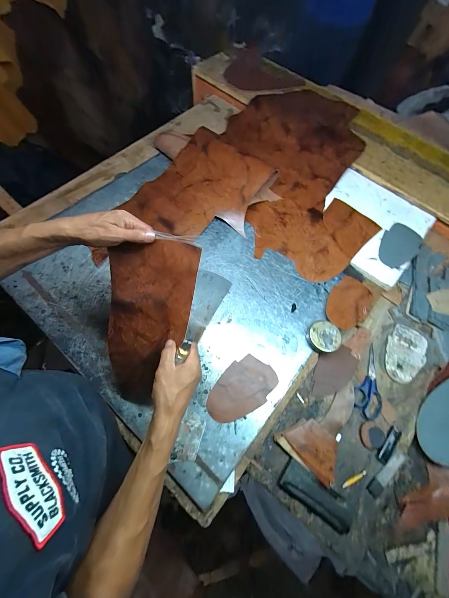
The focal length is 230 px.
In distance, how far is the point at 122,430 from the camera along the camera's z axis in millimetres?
457

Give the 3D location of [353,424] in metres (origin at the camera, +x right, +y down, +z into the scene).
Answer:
(0.288, 0.282, 0.518)

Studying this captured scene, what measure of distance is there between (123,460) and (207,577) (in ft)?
3.717

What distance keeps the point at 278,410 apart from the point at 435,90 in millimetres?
2523

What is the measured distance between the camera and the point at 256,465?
0.473m

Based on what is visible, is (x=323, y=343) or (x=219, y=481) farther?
(x=323, y=343)

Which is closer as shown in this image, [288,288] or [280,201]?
[288,288]

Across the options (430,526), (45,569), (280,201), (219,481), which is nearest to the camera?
(45,569)

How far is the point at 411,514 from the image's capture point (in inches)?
18.87

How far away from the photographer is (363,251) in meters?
0.661

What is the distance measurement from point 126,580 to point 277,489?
0.304 meters

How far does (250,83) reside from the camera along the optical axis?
0.924 meters

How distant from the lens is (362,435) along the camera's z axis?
509 mm

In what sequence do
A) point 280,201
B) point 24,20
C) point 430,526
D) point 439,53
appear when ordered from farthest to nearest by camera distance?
point 439,53 → point 24,20 → point 280,201 → point 430,526

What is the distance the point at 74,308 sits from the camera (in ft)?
1.801

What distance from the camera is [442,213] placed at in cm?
70.2

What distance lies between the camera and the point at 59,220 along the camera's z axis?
341 mm

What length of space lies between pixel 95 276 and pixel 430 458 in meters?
0.881

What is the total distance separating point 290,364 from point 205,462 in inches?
10.33

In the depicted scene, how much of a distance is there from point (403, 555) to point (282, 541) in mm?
779

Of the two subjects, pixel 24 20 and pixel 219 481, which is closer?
pixel 219 481

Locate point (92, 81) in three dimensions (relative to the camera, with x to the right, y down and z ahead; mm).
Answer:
(-638, -1054, 1123)

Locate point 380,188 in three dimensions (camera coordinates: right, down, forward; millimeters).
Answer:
(500, -355, 742)
